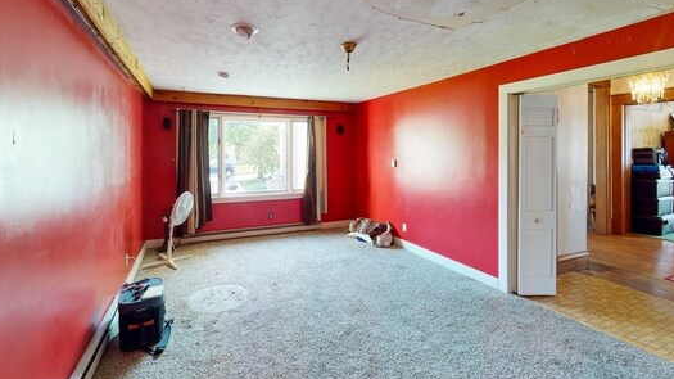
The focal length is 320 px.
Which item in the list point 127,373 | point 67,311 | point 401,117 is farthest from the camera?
point 401,117

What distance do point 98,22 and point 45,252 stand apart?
141 cm

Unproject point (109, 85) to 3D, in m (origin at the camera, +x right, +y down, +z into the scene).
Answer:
(-1.99, -0.91, 2.63)

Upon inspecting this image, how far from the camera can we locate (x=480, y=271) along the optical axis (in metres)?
3.86

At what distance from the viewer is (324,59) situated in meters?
3.28

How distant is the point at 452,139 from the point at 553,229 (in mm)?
1438

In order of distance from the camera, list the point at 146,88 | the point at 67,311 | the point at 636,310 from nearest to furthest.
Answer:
the point at 67,311 → the point at 636,310 → the point at 146,88

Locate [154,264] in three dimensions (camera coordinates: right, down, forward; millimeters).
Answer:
(-2325, 943, 3930)

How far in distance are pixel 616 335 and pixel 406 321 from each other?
61.6 inches

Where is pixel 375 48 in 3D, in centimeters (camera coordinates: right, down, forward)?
(33, -129, 296)

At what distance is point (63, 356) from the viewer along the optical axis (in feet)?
5.40

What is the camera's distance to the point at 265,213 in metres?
5.72

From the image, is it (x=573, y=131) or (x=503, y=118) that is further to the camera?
(x=573, y=131)

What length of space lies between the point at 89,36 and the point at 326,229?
4752 millimetres

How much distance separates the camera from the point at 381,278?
384 cm

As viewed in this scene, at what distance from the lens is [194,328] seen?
102 inches

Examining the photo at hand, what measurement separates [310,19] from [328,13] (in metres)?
0.16

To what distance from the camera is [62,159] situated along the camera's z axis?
1.63m

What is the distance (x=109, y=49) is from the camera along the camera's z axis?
7.56 feet

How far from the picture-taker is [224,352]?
228 cm

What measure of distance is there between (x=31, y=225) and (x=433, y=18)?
105 inches

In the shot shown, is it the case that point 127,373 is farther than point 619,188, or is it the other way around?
point 619,188

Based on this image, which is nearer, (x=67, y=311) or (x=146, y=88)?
(x=67, y=311)
